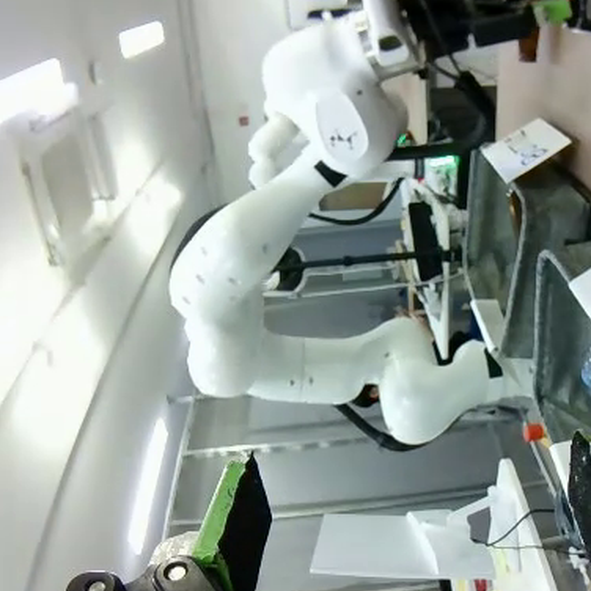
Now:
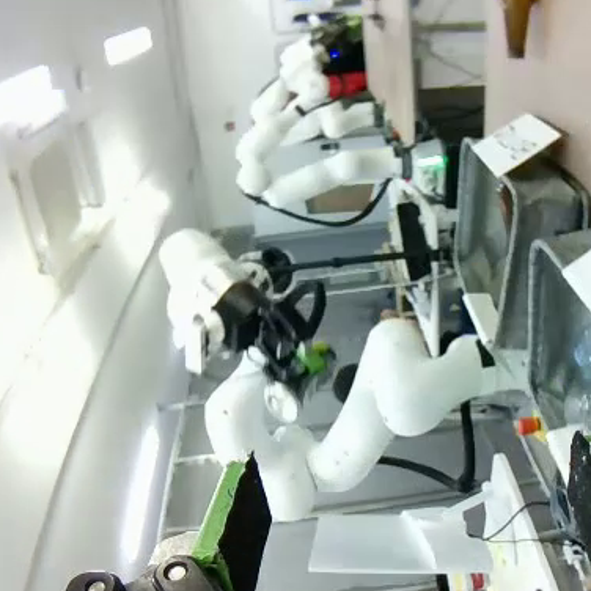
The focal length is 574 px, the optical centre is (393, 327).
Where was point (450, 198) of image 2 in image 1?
[461, 200]
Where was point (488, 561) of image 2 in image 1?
[491, 567]
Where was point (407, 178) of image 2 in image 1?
[420, 177]
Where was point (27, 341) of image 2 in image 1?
[36, 334]
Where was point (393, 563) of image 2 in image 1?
[396, 566]
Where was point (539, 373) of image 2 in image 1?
[545, 383]
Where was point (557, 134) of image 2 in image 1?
[568, 140]
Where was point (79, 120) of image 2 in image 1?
[91, 113]
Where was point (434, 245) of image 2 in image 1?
[445, 246]
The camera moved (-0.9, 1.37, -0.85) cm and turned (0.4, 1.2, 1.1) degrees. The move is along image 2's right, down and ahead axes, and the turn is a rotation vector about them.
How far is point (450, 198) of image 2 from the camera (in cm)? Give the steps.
In image 1: (461, 200)
Lens distortion: small
Without the rotation = (461, 200) rotated by (-0.4, -1.2, -1.1) degrees = (446, 203)
Shift in y = 203 - 198 = 5 px, too small to triangulate
Depth by eye ≈ 199.7 cm
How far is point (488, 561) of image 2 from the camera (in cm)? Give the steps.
In image 1: (491, 567)
Lens distortion: too large to triangulate
Depth by eye ≈ 109.2 cm
